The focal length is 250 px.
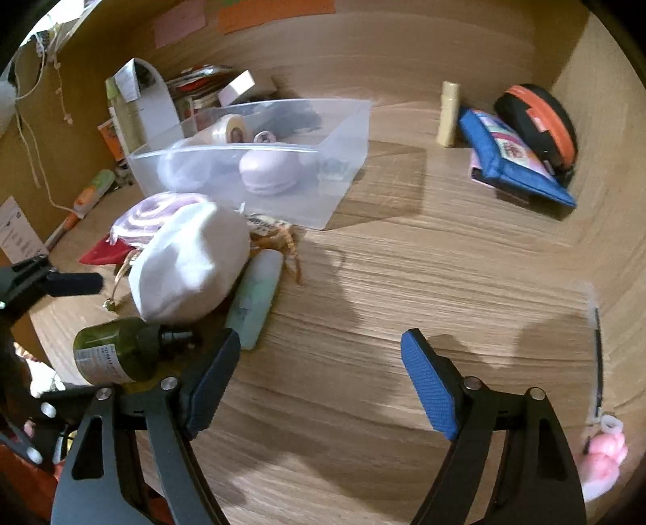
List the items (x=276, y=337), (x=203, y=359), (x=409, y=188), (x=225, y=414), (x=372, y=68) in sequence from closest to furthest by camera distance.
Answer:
(x=203, y=359) < (x=225, y=414) < (x=276, y=337) < (x=409, y=188) < (x=372, y=68)

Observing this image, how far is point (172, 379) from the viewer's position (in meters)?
0.069

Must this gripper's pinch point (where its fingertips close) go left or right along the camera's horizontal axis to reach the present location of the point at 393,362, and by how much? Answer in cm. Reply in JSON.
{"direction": "right", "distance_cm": 3.9}

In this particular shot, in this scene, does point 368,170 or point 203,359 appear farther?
point 368,170

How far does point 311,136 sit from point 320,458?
0.333 meters

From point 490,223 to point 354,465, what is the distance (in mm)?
222

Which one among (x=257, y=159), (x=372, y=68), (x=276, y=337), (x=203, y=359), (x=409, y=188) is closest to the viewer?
(x=203, y=359)

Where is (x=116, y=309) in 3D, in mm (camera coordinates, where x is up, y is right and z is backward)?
(-36, -179, -164)

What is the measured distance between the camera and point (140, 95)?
0.270m

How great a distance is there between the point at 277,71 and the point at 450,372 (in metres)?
0.467

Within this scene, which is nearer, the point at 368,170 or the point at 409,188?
the point at 409,188

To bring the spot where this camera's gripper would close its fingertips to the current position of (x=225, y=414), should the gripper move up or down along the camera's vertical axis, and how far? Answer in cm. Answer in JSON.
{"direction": "down", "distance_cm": 4.2}

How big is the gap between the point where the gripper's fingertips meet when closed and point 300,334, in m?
0.018

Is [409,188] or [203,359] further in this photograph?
[409,188]

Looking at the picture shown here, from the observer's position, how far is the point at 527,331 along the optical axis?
0.397 feet

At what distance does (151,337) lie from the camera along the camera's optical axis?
0.365 ft

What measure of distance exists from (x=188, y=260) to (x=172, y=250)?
0.019 m

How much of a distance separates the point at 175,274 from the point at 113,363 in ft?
0.218

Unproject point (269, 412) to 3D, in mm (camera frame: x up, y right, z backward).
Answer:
(-75, -26, -113)

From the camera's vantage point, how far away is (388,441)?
0.319 ft

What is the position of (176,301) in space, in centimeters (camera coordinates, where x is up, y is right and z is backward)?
(-1.6, -7.2, -11.0)

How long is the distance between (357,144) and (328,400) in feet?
0.744

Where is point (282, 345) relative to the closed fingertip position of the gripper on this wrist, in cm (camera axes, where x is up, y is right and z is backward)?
(-0.8, -2.2, -0.9)

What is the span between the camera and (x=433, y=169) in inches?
10.29

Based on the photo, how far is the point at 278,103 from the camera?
267 mm

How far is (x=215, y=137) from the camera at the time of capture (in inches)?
9.84

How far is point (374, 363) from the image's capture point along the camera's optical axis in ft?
0.416
